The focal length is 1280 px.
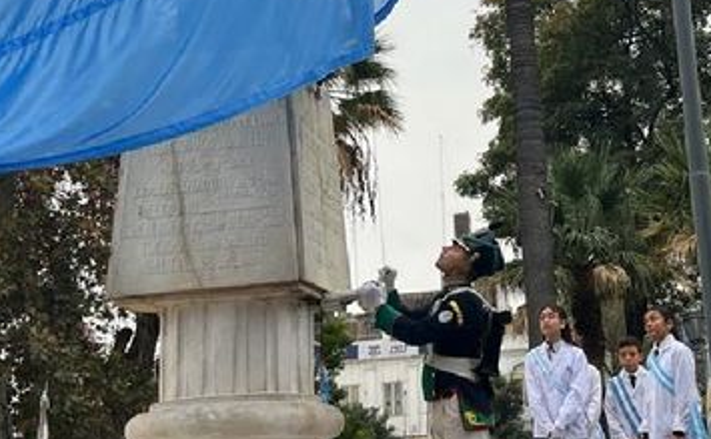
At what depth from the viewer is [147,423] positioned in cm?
619

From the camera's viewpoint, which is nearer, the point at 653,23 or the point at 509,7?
the point at 509,7

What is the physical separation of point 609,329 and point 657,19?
13697 mm

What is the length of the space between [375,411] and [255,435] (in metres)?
56.5

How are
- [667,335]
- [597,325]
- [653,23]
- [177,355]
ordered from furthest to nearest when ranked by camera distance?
1. [653,23]
2. [597,325]
3. [667,335]
4. [177,355]

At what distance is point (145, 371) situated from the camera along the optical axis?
76.9 feet

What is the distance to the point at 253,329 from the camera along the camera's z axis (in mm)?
6306

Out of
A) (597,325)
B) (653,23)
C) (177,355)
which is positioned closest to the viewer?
(177,355)

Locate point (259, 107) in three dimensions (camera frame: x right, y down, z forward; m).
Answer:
(-0.44, -0.52, 6.01)

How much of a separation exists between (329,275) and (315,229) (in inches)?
10.3

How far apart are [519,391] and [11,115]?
53523 mm

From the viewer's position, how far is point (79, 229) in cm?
2112

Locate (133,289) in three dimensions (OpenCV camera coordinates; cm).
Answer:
(-106, 33, 636)

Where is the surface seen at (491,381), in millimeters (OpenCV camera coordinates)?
(742, 882, 6994)

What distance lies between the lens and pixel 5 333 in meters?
21.0

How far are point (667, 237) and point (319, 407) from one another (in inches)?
716

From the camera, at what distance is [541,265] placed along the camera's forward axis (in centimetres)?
1954

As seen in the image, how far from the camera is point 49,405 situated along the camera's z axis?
2103 cm

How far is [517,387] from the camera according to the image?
194ft

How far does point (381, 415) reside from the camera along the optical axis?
68661mm

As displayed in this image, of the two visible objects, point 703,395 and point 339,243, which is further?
point 703,395

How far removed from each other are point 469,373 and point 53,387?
15.0 m

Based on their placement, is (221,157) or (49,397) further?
(49,397)
